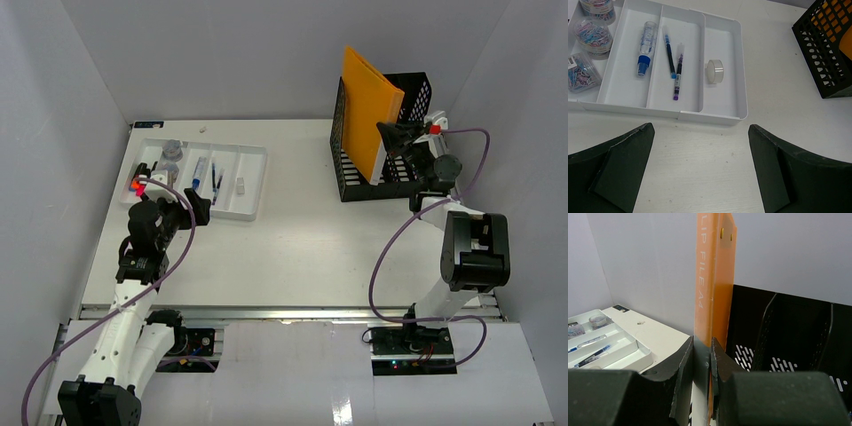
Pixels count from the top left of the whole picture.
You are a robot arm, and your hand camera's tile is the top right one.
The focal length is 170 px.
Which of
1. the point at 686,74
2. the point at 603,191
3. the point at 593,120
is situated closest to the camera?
the point at 603,191

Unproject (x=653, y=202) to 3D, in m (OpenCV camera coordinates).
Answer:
(-0.087, 0.155, 0.286)

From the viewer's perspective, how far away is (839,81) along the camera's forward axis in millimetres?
439

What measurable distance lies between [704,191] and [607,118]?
0.218 meters

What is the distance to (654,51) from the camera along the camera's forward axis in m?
0.366

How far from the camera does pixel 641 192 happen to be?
0.939ft

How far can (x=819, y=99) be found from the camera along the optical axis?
47.6 cm

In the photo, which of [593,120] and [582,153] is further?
[593,120]

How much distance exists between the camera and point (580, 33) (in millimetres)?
309

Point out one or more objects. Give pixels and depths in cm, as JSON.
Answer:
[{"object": "white compartmented plastic tray", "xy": [742, 80], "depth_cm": 39.1}]

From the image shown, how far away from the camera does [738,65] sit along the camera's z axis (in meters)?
0.417

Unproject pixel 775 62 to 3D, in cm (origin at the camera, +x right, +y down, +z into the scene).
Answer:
(19.1, -12.9, 48.2)

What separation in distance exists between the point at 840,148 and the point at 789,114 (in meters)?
0.156

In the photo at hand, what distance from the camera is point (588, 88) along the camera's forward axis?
1.035 ft

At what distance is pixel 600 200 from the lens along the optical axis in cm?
7.9

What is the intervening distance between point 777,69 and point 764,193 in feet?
1.400

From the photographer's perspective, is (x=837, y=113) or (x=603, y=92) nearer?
(x=603, y=92)

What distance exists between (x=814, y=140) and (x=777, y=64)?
218 millimetres
